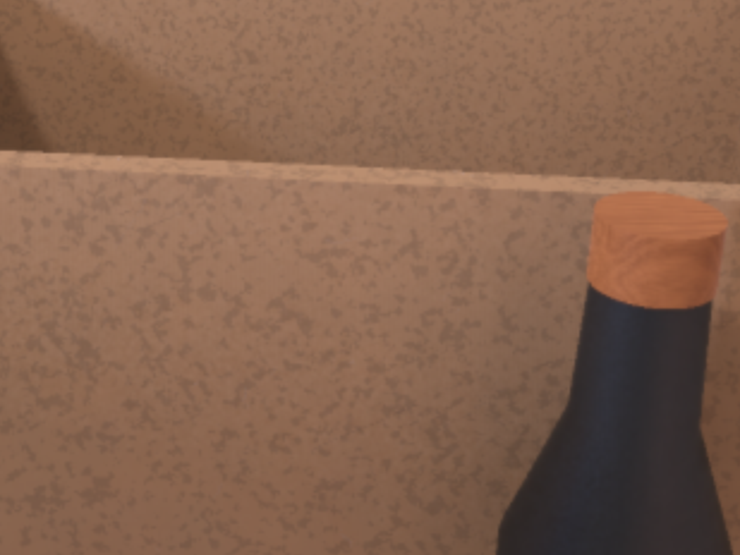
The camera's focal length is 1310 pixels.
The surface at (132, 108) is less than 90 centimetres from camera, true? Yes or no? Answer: Yes.
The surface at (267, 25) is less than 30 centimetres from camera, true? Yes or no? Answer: No.
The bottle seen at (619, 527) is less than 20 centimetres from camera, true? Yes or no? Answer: No.
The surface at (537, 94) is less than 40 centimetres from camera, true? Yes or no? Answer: No.
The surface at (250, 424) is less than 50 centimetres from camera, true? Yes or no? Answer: Yes.
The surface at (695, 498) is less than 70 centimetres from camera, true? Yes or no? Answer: Yes.
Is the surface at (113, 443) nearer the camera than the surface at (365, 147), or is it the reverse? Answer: The surface at (113, 443).
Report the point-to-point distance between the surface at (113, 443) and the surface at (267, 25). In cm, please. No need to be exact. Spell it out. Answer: Twenty-nine centimetres.
